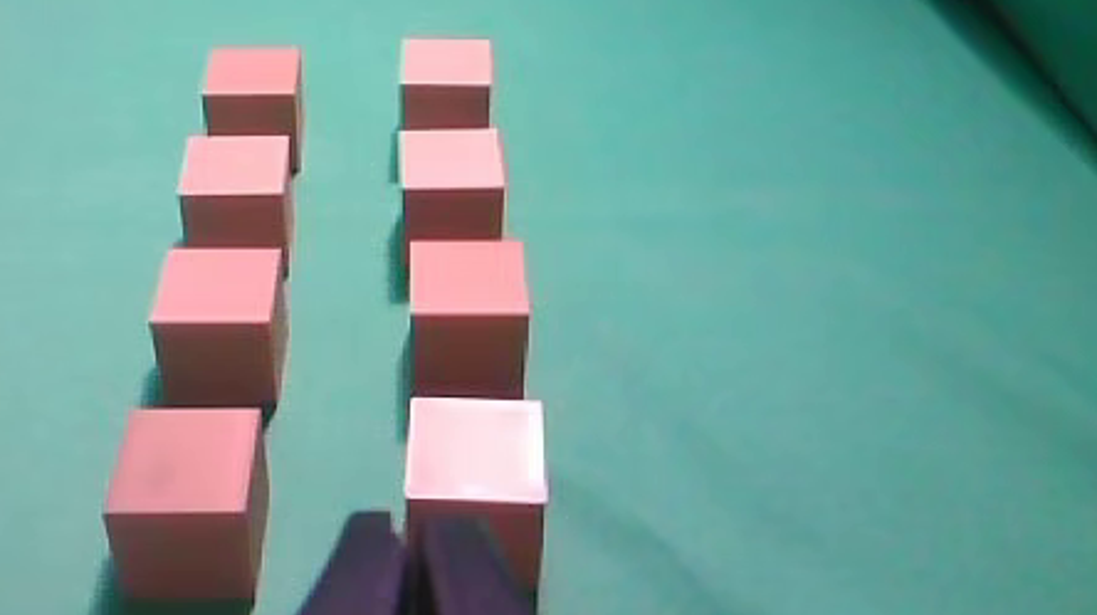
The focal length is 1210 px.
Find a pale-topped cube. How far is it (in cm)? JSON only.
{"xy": [475, 475], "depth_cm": 25.6}
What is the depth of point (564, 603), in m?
0.265
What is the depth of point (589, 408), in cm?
31.0
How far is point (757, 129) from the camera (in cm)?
41.3
